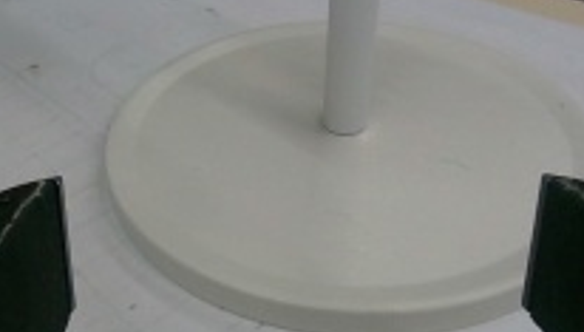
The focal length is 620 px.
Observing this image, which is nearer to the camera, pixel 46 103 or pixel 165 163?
pixel 165 163

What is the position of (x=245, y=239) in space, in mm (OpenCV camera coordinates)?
(-16, 25, 210)

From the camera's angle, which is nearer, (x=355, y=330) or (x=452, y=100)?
(x=355, y=330)

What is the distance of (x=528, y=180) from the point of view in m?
0.236

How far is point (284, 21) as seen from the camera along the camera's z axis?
0.383 meters

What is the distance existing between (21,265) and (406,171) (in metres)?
0.179

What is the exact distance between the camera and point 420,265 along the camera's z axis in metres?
0.200

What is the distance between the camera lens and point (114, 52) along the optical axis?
1.160ft

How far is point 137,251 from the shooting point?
222 mm

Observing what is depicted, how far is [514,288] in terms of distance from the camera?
195mm

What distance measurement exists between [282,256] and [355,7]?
9.7 centimetres

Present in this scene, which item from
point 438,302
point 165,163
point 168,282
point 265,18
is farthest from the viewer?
point 265,18

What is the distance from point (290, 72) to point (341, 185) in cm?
9.2

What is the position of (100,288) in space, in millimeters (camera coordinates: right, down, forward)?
(-67, 43, 208)

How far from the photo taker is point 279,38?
0.335 meters

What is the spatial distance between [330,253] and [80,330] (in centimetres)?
8.5

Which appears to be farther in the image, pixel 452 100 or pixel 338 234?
pixel 452 100

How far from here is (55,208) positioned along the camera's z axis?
0.316 feet

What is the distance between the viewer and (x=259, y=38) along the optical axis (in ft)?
1.101

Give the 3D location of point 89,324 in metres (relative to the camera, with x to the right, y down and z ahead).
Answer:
(-0.067, 0.052, 0.195)

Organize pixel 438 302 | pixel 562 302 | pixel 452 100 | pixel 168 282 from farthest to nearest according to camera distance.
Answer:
1. pixel 452 100
2. pixel 168 282
3. pixel 438 302
4. pixel 562 302

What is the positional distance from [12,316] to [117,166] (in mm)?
171
